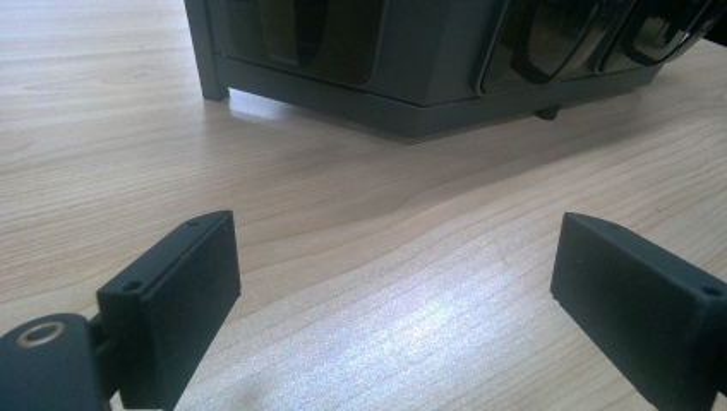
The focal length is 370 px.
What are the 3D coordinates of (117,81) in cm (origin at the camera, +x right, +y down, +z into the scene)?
(-13.9, -7.1, 21.0)

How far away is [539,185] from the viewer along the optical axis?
17.8 cm

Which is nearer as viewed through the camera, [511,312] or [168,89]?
[511,312]

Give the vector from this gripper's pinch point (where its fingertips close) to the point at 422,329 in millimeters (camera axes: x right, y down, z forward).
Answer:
(9, 32, 4)

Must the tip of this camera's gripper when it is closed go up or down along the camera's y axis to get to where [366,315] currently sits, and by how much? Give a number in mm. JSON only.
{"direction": "down", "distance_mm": 28}

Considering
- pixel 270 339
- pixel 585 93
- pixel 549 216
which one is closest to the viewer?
pixel 270 339

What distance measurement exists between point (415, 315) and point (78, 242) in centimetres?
11.9

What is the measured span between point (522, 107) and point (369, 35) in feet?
0.342

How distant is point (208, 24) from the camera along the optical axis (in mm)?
176

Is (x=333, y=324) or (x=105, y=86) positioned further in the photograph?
(x=105, y=86)

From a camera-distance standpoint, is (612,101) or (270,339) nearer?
(270,339)

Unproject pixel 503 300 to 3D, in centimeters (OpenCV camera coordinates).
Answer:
(4.8, 3.3, 12.8)

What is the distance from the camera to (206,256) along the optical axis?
0.077m

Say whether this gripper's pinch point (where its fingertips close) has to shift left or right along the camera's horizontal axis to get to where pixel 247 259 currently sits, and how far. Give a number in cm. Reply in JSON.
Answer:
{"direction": "left", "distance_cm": 5.0}

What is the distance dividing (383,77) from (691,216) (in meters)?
0.158

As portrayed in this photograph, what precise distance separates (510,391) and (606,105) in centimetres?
22.6

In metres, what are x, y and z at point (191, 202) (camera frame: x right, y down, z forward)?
(-0.068, -0.001, 0.147)

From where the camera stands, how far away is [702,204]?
18.0cm

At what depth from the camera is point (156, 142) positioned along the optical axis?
0.172 meters

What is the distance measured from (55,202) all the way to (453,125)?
17.2cm

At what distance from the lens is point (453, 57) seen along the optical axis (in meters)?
0.151

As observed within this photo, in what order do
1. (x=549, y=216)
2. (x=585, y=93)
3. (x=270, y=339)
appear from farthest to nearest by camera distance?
1. (x=585, y=93)
2. (x=549, y=216)
3. (x=270, y=339)

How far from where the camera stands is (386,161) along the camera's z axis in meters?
0.180

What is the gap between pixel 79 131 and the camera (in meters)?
0.174

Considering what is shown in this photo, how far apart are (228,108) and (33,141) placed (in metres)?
0.086

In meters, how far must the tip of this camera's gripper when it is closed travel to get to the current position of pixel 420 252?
0.032

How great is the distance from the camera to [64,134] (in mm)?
171
